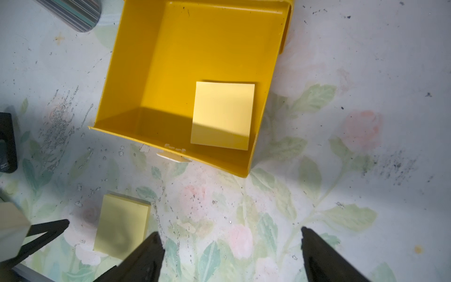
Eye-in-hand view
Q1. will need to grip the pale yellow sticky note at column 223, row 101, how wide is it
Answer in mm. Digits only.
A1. 76

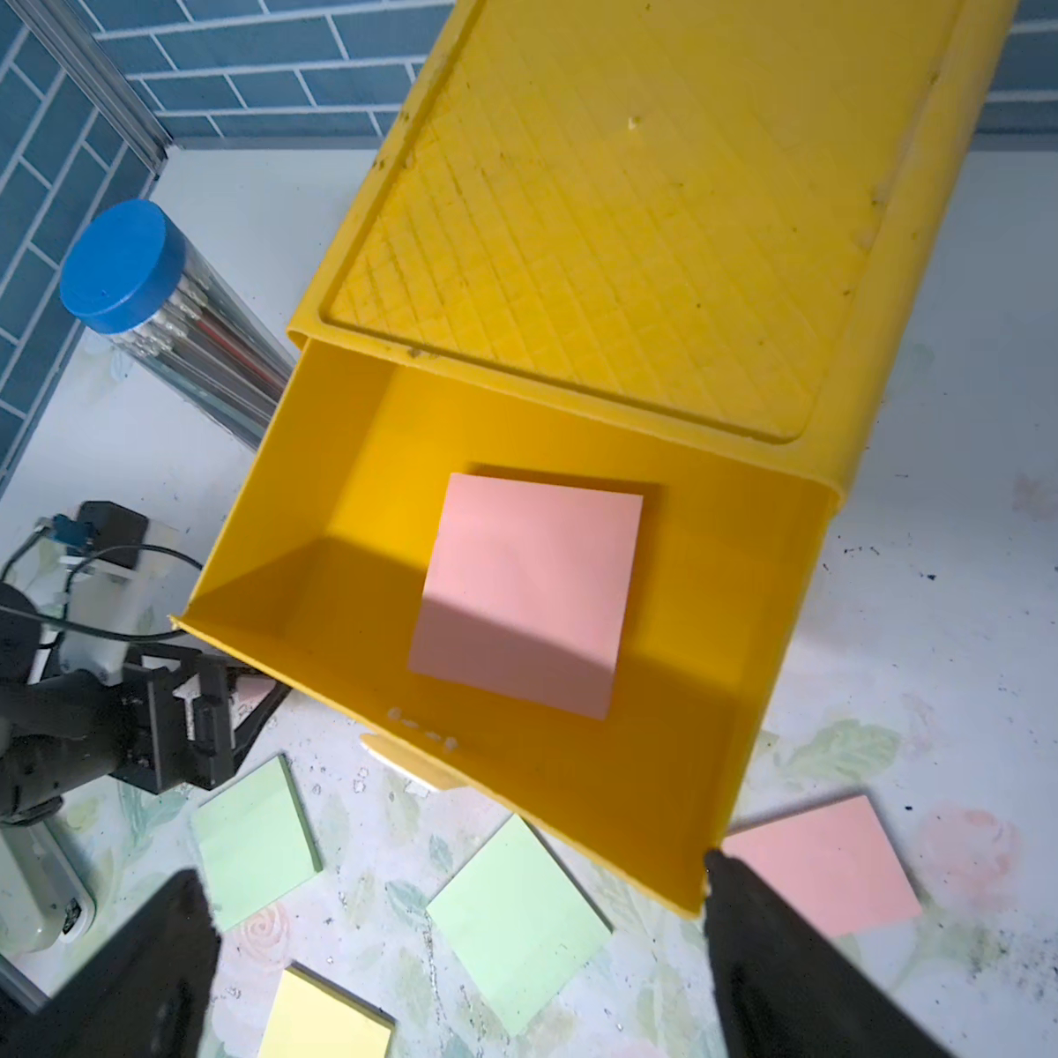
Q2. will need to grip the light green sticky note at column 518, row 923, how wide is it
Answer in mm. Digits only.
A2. 78

